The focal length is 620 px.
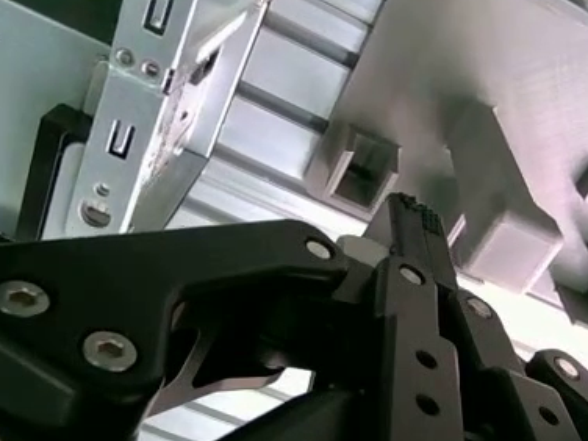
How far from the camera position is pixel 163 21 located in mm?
164

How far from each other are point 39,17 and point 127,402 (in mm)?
145

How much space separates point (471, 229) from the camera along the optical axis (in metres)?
0.230

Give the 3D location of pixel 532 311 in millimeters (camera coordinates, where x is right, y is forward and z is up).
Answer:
(158, 392, -60)

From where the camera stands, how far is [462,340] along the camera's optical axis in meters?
0.114

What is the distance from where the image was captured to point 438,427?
7.7cm

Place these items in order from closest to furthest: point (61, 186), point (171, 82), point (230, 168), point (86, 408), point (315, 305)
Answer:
1. point (86, 408)
2. point (315, 305)
3. point (171, 82)
4. point (61, 186)
5. point (230, 168)

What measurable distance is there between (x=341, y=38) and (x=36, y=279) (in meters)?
0.274

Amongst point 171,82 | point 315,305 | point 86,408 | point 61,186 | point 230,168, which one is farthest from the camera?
point 230,168

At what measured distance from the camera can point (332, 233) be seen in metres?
0.385

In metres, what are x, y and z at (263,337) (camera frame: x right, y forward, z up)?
(-0.005, 0.111, -0.021)

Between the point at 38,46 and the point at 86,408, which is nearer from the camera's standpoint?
the point at 86,408

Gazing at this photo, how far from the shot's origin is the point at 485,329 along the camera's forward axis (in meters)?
0.118

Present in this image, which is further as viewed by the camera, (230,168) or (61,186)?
(230,168)

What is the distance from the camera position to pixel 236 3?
0.747 ft

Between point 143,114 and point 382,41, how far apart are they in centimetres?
18.2

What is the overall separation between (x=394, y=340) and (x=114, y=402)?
0.139ft

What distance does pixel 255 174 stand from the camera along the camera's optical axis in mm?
373

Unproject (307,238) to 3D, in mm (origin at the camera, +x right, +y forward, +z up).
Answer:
(3, 120, -4)

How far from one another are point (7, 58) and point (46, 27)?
0.053 feet

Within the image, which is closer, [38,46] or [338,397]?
[338,397]

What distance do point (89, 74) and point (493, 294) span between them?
0.948 feet

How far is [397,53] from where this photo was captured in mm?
325
